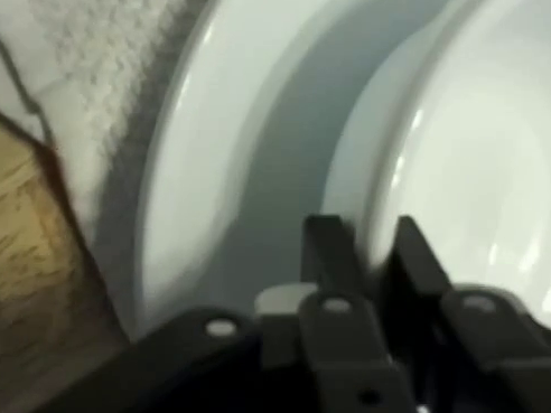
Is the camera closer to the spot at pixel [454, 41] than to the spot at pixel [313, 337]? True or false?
false
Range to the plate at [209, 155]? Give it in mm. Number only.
158
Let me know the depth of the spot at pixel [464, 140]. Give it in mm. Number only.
215
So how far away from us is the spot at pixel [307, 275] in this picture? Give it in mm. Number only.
158
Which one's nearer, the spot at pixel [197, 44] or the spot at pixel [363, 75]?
spot at pixel [197, 44]
